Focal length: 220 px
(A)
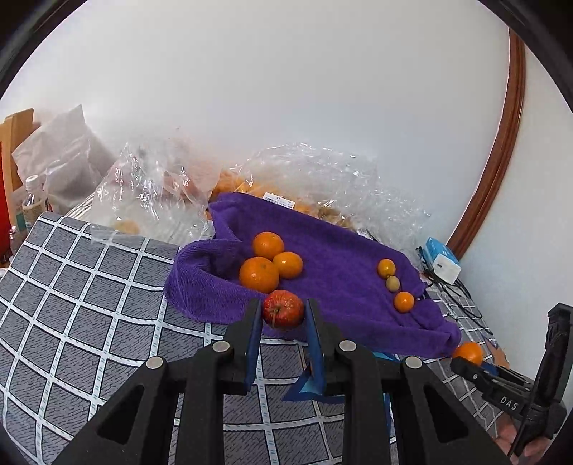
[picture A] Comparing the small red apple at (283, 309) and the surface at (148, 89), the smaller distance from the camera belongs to the small red apple at (283, 309).
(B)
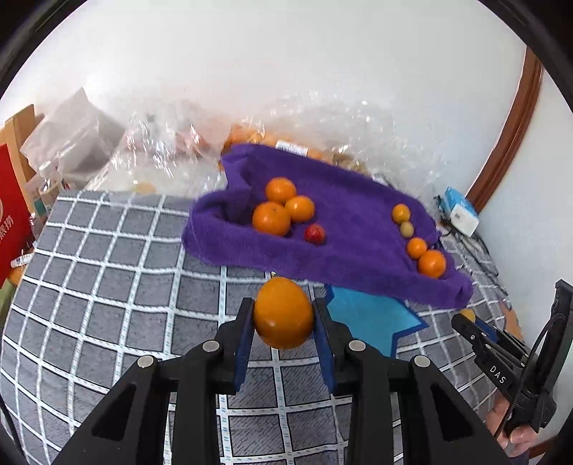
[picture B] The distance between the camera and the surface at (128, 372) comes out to 2.2 in.
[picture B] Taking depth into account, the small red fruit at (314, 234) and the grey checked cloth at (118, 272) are 8.1 in apart.
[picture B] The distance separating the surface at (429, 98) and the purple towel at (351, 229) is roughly 16.8 in.
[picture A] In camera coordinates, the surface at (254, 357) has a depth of 3.1 in.
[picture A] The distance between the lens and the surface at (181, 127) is 14.9 in.
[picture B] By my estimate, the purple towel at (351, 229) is 11.3 in from the camera.
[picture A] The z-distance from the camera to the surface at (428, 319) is 10.3 in.
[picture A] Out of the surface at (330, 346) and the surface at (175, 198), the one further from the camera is the surface at (175, 198).
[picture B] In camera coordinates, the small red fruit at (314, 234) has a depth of 9.4 in.
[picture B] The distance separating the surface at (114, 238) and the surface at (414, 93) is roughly 24.2 in.
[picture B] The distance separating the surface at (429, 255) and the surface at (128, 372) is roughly 12.7 in.
